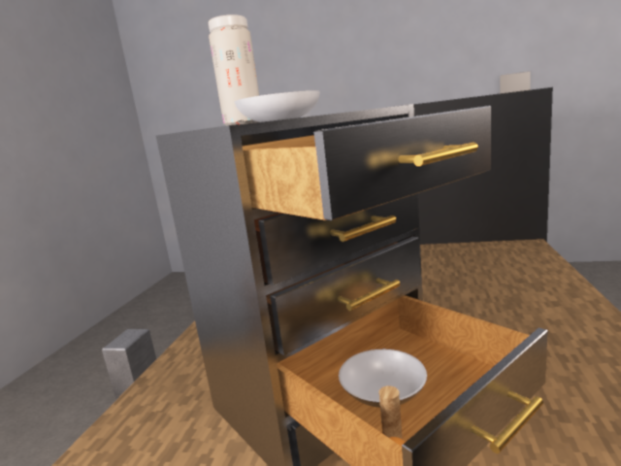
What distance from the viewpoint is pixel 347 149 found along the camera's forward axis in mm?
387

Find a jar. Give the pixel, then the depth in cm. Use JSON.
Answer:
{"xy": [233, 65], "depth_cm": 60.3}

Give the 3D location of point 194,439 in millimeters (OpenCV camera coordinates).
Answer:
(-199, 355, 705)

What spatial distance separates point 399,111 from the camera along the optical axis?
2.055 ft

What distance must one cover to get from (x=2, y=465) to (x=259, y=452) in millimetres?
1668

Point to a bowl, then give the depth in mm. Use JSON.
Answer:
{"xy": [277, 106], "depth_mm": 532}

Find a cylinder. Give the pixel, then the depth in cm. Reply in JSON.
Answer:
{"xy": [390, 412], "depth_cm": 48.4}

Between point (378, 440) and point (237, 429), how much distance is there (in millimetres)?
365

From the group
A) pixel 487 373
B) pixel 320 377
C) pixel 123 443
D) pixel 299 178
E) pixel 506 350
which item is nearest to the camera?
pixel 299 178

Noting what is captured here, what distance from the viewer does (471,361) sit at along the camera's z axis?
0.636 m

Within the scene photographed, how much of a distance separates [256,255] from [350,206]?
0.156 metres

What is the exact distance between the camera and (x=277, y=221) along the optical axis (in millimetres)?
499

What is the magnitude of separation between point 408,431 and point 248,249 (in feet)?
0.993

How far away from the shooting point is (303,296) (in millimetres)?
542

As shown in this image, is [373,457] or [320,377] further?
[320,377]

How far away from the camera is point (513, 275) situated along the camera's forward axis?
1.194 meters

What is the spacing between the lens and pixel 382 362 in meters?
0.634

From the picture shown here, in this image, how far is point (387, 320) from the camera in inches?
28.83

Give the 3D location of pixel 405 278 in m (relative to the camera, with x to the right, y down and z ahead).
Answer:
(0.155, 0.074, 0.673)

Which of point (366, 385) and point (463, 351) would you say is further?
point (463, 351)
